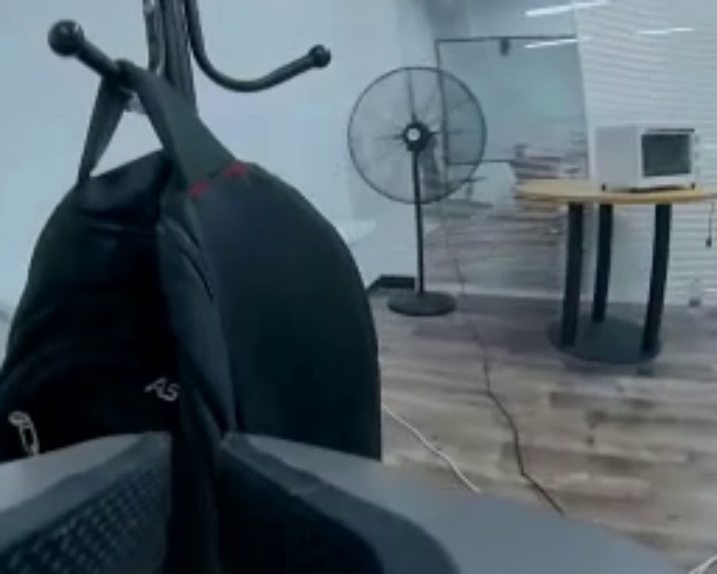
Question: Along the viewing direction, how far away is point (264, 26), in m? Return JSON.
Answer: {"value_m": 1.68}

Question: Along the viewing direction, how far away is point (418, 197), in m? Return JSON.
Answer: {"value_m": 2.69}

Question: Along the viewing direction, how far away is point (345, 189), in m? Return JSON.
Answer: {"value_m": 2.47}

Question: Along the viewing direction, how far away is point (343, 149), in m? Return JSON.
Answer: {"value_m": 2.44}

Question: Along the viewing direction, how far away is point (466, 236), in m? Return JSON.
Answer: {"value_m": 3.04}

